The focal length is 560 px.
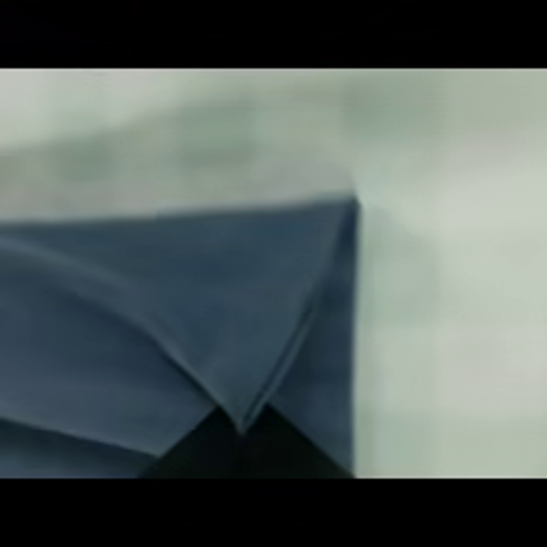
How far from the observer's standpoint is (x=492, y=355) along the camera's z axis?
0.747 feet

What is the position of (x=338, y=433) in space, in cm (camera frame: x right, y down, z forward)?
(4.7, 6.0, 26.1)

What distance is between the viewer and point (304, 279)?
10.00 inches

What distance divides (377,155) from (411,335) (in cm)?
8.0

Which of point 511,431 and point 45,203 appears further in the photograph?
point 45,203

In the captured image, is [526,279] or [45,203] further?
[45,203]

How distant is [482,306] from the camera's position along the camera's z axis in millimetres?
226

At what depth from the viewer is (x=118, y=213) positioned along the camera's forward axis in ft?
0.990

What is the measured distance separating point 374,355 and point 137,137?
0.532ft

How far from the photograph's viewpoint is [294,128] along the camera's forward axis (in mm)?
254

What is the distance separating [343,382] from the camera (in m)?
0.258

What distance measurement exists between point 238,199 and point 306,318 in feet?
0.221

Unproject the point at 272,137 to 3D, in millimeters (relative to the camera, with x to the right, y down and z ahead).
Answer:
(16, -77, 259)

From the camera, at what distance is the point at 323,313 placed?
0.255 m

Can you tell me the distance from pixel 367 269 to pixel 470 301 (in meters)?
0.044

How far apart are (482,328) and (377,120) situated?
97 mm

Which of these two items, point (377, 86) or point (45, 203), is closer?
point (377, 86)

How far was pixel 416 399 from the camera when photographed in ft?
0.804

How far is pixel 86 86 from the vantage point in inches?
11.83

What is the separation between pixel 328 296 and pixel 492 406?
8.2 cm

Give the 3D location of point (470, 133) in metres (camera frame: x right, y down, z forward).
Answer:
(0.092, -0.067, 0.222)
